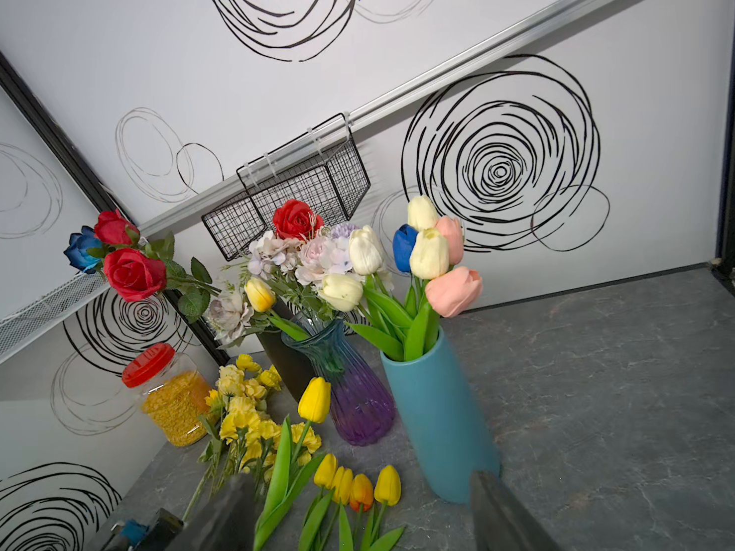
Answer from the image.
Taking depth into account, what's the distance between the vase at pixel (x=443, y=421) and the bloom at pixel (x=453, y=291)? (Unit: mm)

~153 millimetres

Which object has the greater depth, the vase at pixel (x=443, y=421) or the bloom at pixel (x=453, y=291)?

My answer is the vase.

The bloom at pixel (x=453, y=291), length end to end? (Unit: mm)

I'd guess 45 millimetres.

